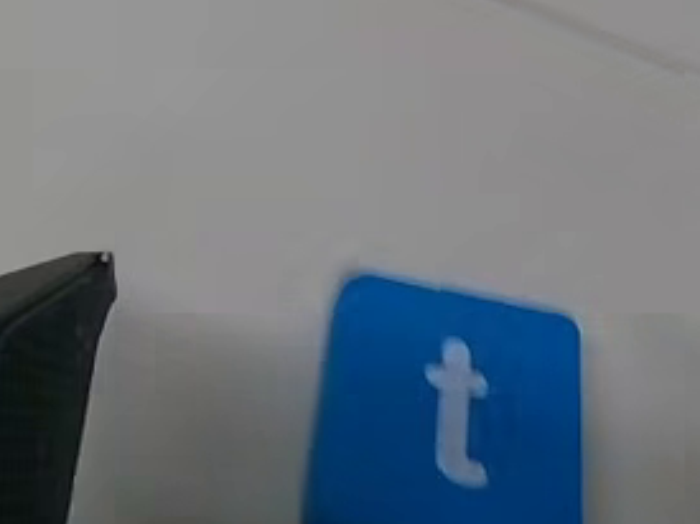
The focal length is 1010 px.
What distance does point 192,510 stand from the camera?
112 millimetres

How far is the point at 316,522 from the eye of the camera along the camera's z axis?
116mm

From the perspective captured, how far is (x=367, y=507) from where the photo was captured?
117 mm

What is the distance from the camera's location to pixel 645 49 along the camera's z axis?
0.175 m

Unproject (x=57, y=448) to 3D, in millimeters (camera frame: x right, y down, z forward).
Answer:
(-25, 16, 85)

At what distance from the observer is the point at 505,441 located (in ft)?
0.410

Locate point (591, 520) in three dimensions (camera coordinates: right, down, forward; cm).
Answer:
(2.9, 3.1, 12.5)

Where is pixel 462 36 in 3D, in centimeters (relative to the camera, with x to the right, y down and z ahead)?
(1.9, -3.8, 16.6)

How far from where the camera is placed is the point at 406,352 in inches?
5.03

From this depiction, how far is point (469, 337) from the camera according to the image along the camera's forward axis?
131 millimetres

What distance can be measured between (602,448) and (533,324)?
0.018 m

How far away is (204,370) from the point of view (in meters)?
0.122

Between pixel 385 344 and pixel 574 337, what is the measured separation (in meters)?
0.026

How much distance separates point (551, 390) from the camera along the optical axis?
0.130 meters
